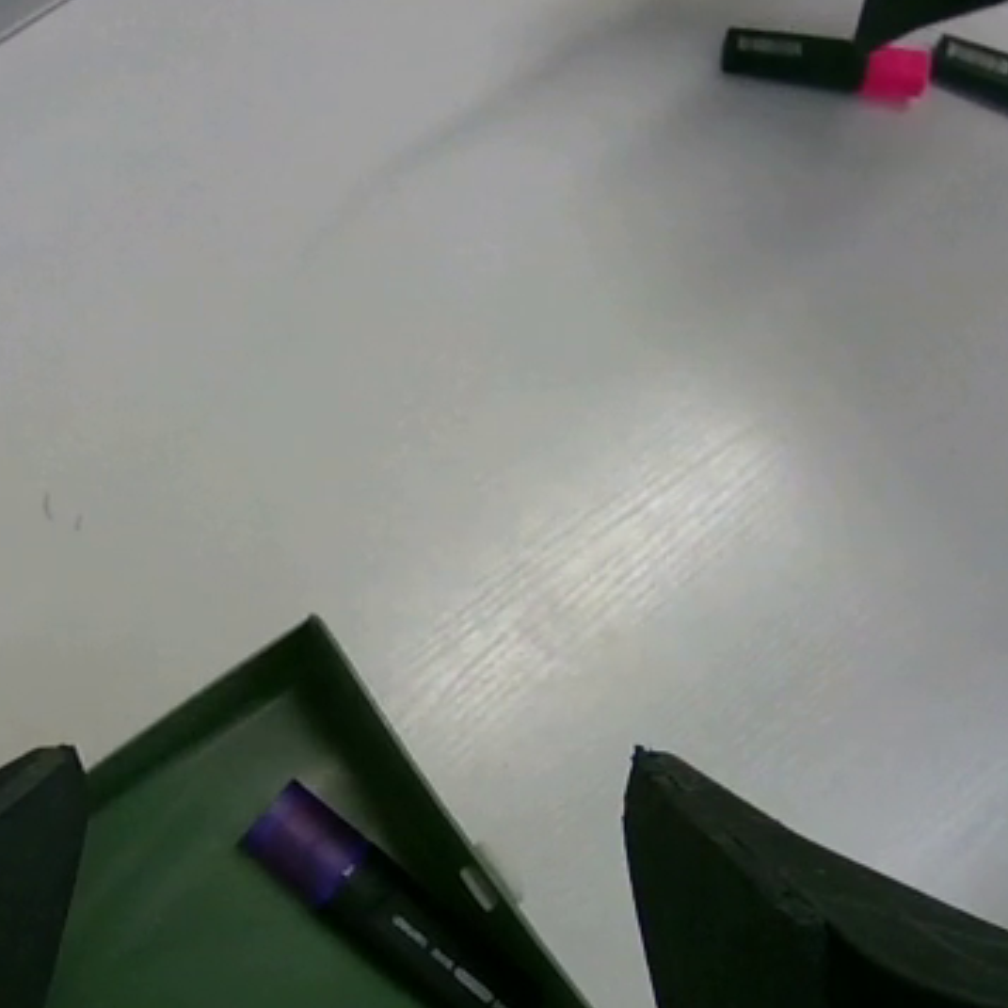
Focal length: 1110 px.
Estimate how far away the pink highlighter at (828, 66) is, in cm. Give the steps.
True size ≈ 10.8 cm
Endpoints: (725, 54), (930, 79)
Apparent size = √((930 - 725)² + (79 - 54)²) = 207 px
Depth = focal length × true size / apparent size = 1110 × 10.8 / 207 = 57.9 cm
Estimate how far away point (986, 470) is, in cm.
54.7
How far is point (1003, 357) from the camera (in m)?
0.558
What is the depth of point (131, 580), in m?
0.515
